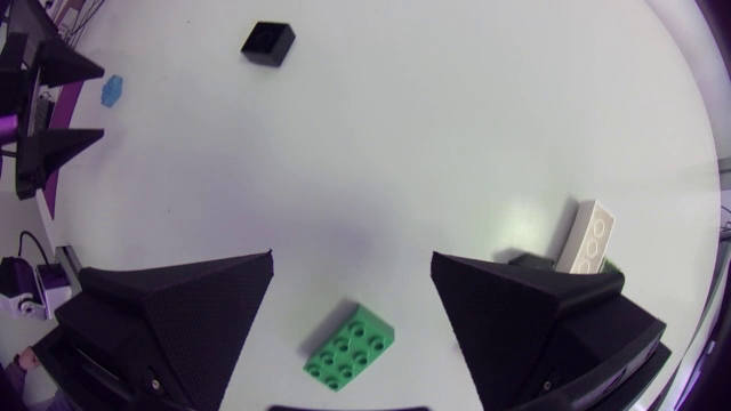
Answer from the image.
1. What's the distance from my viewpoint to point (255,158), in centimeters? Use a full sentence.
Relative to the camera, point (255,158) sits at a depth of 18.3 cm.
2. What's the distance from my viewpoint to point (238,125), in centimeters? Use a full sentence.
Relative to the camera, point (238,125) sits at a depth of 18.7 cm.
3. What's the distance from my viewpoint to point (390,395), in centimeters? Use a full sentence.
Relative to the camera, point (390,395) sits at a depth of 15.8 cm.
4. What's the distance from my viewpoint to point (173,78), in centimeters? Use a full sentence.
Relative to the camera, point (173,78) sits at a depth of 20.4 cm.
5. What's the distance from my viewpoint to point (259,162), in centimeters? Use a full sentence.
Relative to the camera, point (259,162) sits at a depth of 18.2 cm.
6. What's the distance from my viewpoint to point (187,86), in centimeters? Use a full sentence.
Relative to the camera, point (187,86) sits at a depth of 19.9 cm.
